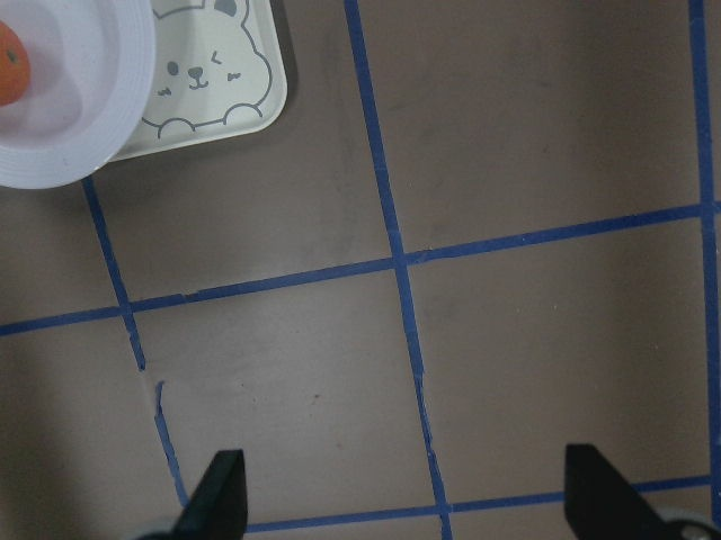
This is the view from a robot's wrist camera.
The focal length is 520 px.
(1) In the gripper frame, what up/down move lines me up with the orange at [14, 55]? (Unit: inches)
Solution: up by 7.5
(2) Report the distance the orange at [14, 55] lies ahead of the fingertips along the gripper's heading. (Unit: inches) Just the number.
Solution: 9.6
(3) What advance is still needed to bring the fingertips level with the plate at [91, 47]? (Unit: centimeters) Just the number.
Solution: 26.7
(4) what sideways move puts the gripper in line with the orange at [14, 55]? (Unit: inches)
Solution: left by 10.6
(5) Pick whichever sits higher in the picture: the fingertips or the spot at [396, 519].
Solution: the fingertips
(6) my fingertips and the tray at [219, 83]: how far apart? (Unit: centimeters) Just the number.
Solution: 33.8
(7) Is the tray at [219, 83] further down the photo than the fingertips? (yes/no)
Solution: no
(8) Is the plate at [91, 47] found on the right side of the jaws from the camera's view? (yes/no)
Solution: no
